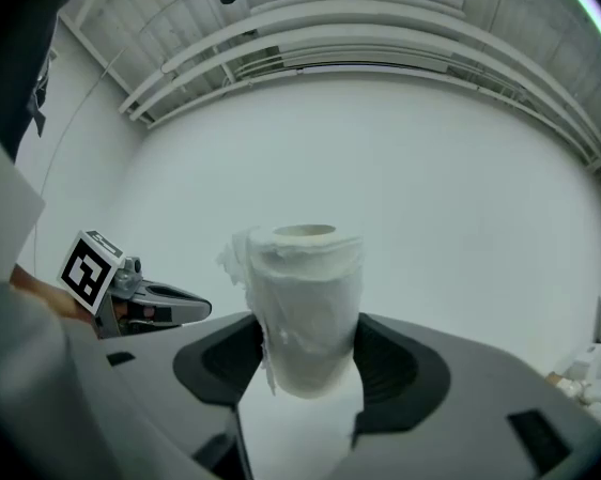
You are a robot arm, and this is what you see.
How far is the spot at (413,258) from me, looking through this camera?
471 mm
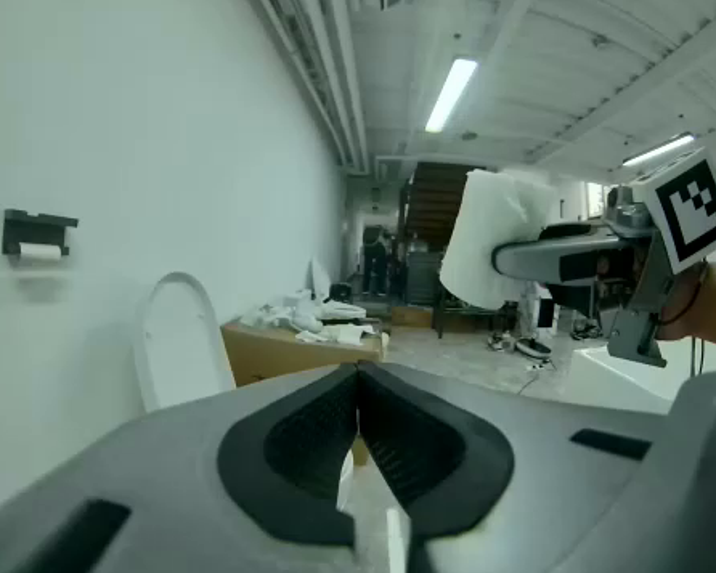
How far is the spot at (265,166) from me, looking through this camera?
1435 mm
